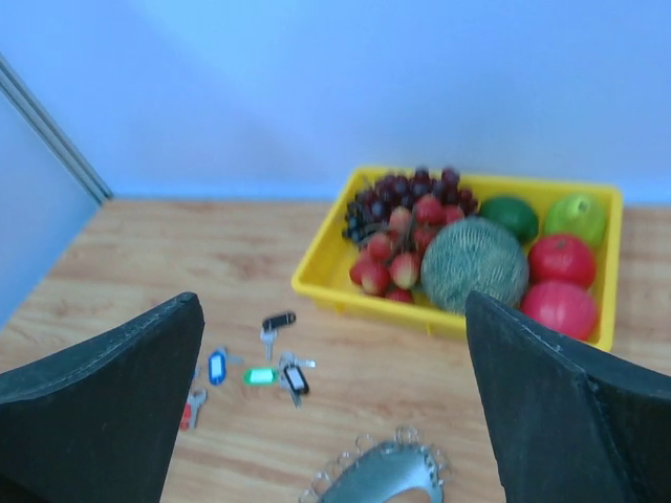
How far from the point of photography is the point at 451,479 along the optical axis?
1.483ft

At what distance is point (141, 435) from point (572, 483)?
3.55 inches

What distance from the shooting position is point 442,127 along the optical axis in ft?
2.083

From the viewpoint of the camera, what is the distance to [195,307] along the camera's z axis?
144 mm

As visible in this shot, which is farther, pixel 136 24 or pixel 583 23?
pixel 136 24

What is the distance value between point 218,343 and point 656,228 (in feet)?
2.000

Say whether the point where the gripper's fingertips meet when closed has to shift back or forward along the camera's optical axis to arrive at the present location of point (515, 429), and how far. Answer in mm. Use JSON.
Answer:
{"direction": "back", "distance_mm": 42}

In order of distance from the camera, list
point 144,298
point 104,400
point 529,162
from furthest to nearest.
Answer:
1. point 144,298
2. point 529,162
3. point 104,400

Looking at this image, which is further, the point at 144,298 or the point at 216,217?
the point at 216,217

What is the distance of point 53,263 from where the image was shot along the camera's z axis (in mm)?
863

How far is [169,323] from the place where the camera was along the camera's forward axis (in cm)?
12.0

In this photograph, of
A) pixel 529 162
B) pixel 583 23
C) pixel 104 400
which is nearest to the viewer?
pixel 104 400

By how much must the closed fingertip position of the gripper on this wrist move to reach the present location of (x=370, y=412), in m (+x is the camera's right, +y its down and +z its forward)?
(0.047, 0.168, 0.369)

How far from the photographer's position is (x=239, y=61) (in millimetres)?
647

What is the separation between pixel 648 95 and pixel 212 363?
2.096 ft

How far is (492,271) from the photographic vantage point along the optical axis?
47.7 centimetres

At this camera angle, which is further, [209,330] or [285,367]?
[209,330]

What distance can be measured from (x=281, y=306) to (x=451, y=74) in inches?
15.33

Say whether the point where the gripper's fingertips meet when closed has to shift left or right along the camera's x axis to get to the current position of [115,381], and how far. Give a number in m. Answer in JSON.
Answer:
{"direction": "left", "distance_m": 0.039}

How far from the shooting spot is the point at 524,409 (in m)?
0.101

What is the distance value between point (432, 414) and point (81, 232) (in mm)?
783

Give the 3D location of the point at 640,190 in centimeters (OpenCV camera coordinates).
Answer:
(42.4, -8.5, 62.1)

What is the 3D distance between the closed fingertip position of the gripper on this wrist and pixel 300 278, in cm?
45.6

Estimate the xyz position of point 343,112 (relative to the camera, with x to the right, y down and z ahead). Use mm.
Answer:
(12, -205, 664)

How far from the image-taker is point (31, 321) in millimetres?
766

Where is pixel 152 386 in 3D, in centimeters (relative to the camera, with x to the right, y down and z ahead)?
(-4.5, 3.3, 10.9)

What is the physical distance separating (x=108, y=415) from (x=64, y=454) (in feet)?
0.047
